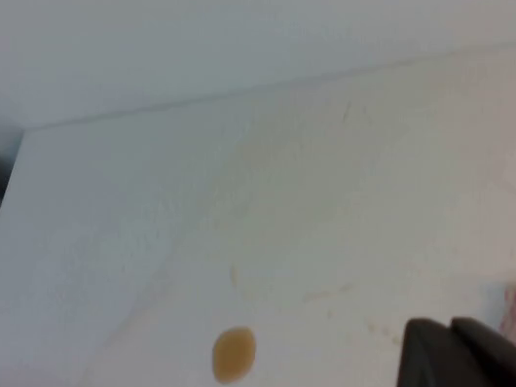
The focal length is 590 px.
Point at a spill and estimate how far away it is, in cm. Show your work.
Location: (235, 355)
Edges: (234, 328), (234, 381)
Size in the image = 381 - 328 = 53 px
True size: about 4.3 cm
Depth = focal length * true size / size in the image = 590 * 4.3 / 53 = 47.9 cm
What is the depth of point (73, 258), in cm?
62.9
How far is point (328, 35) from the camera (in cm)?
49.4
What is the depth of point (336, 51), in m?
0.512
